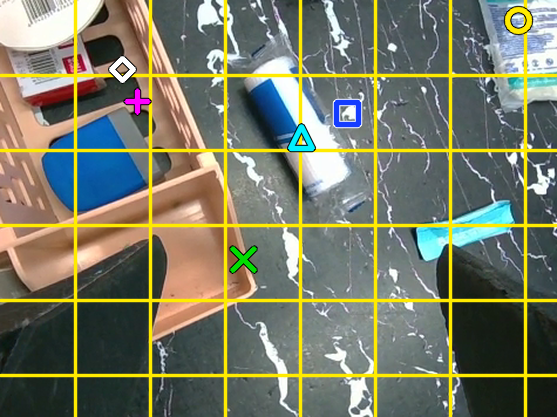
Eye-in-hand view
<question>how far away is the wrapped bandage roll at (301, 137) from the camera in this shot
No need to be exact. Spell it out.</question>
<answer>ten inches</answer>
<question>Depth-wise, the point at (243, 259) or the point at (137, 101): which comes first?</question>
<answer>the point at (243, 259)</answer>
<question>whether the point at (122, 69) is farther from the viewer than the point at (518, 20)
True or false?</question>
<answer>false</answer>
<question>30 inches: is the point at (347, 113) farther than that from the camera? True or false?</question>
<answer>false</answer>
